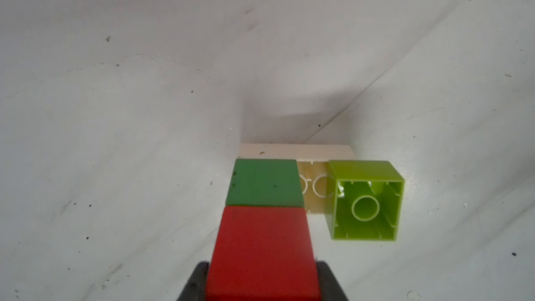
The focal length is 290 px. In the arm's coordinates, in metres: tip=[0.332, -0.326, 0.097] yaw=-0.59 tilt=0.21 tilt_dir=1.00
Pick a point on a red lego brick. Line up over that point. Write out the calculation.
Red lego brick: pixel (263, 286)
Spot straight below the gripper: (264, 280)
Error right in the image ≈ 0.000 m
Error up in the image ≈ 0.016 m, ignoring height (the point only appears below the landing spot because of the viewpoint)
Image right, in the arm's axes = (cos(yaw), sin(yaw)) = (cos(-0.59), sin(-0.59)) = (0.831, -0.556)
Image up, in the arm's axes = (-sin(yaw), cos(yaw)) = (0.556, 0.831)
Move = error right × image right + error up × image up = 0.000 × (0.831, -0.556) + 0.016 × (0.556, 0.831) = (0.009, 0.013) m
Goal = tip + move = (0.332, -0.326) + (0.009, 0.013) = (0.341, -0.313) m
Length of the move = √(0.009² + 0.013²) = 0.016 m
Lined up before moving (within 0.02 m)? 0.016 < 0.02, so yes
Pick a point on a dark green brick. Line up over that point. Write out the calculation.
Dark green brick: pixel (254, 190)
Spot straight below the gripper: (264, 280)
Error right in the image ≈ -0.004 m
Error up in the image ≈ 0.018 m
Image right, in the arm's axes = (cos(yaw), sin(yaw)) = (cos(-0.59), sin(-0.59)) = (0.831, -0.556)
Image up, in the arm's axes = (-sin(yaw), cos(yaw)) = (0.556, 0.831)
Move = error right × image right + error up × image up = -0.004 × (0.831, -0.556) + 0.018 × (0.556, 0.831) = (0.007, 0.017) m
Goal = tip + move = (0.332, -0.326) + (0.007, 0.017) = (0.339, -0.309) m
Length of the move = √(0.007² + 0.017²) = 0.018 m
Lined up before moving (within 0.02 m)? 0.018 < 0.02, so yes
